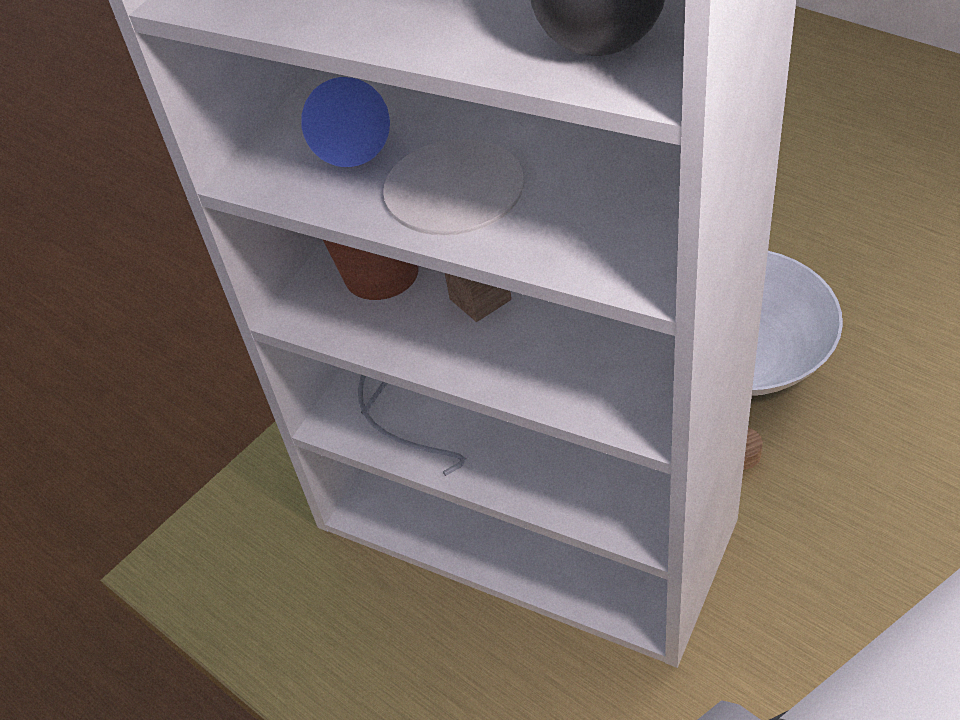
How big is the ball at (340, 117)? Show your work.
Physical size: about 5.5 cm
Endpoints: (313, 90), (377, 153)
Size in the image = sqrt((377 - 313)^2 + (153 - 90)^2) = 90 px
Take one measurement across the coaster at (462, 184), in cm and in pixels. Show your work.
Physical size: about 8.8 cm
Endpoints: (384, 199), (522, 174)
Size in the image = sqrt((522 - 384)^2 + (199 - 174)^2) = 140 px
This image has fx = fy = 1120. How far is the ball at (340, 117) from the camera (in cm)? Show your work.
Depth = focal length * physical size / size in the image = 1120 * 5.5 / 90 = 68.4 cm
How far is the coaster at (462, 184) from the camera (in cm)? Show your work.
Depth = focal length * physical size / size in the image = 1120 * 8.8 / 140 = 70.4 cm
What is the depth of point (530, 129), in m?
0.739
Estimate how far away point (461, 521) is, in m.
1.012
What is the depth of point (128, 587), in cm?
101.7
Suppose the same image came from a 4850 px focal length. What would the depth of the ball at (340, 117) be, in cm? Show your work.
Depth = focal length * physical size / size in the image = 4850 * 5.5 / 90 = 296.4 cm
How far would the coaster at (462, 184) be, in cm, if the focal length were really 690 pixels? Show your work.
Depth = focal length * physical size / size in the image = 690 * 8.8 / 140 = 43.4 cm
